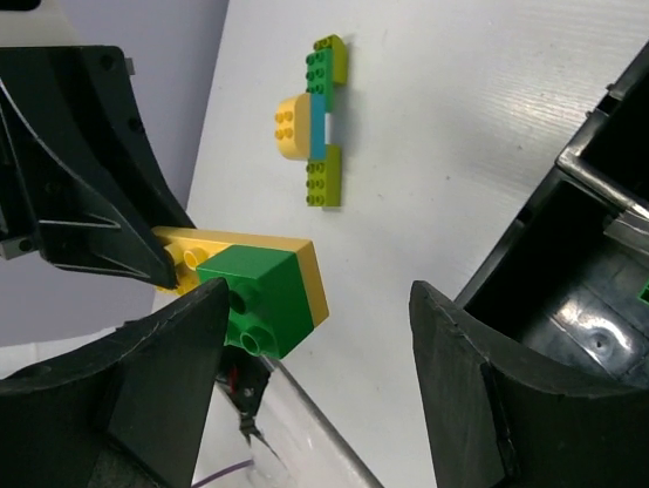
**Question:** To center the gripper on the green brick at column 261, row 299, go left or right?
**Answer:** left

